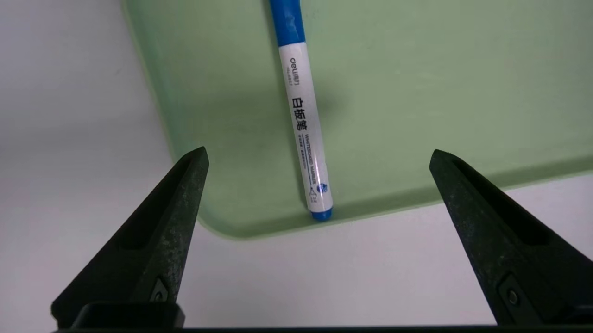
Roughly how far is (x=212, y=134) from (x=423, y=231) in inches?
6.30

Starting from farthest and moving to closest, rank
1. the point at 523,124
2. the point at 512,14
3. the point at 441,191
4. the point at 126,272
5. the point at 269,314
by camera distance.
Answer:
the point at 269,314
the point at 523,124
the point at 512,14
the point at 441,191
the point at 126,272

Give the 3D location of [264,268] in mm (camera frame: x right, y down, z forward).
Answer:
(-23, 73, 217)

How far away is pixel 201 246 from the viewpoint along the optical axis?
21.0 centimetres

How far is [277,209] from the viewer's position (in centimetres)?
20.2

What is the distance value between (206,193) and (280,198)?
0.048 m

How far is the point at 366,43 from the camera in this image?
0.173m

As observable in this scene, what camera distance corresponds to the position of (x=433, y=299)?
23.2 cm

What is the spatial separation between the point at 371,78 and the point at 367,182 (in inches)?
2.62

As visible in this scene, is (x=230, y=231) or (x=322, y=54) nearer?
(x=322, y=54)

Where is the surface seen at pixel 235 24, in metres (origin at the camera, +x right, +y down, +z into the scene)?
(-0.034, -0.081, 0.167)

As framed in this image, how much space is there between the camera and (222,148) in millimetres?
188

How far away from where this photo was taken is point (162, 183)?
0.319 ft

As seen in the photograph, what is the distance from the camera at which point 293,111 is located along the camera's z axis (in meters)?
0.171

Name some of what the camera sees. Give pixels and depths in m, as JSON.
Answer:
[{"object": "blue cap", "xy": [288, 23], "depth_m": 0.156}]

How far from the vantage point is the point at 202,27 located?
16.7 cm

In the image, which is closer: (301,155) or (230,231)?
(301,155)
